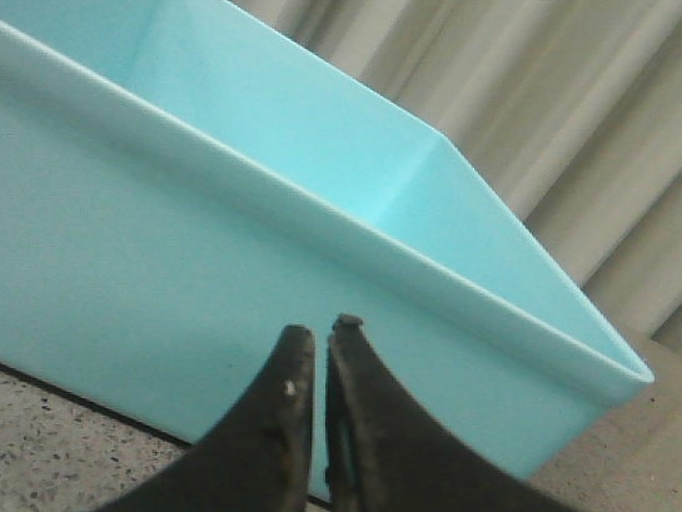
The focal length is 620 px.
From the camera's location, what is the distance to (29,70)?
0.15 meters

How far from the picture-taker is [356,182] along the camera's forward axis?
48.0cm

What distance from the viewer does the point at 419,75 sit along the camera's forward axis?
0.65m

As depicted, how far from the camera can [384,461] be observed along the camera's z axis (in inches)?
2.67

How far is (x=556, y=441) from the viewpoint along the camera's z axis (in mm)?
213

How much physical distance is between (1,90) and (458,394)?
0.516 feet

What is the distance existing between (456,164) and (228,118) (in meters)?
0.17

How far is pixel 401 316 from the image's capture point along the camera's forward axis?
7.35 inches

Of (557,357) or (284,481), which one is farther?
(557,357)

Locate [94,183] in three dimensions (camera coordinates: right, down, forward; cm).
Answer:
(-6.6, -1.9, 16.3)

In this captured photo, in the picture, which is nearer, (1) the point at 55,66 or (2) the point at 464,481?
(2) the point at 464,481

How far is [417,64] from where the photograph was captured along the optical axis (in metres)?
0.64

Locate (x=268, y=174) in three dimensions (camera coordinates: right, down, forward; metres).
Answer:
(-0.019, -0.022, 0.163)

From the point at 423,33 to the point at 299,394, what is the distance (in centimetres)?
61.6

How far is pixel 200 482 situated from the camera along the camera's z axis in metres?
0.06

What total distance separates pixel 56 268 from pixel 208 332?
4.7 centimetres

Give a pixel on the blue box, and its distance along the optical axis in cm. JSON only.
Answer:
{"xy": [106, 237], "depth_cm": 17.0}

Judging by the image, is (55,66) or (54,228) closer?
(55,66)
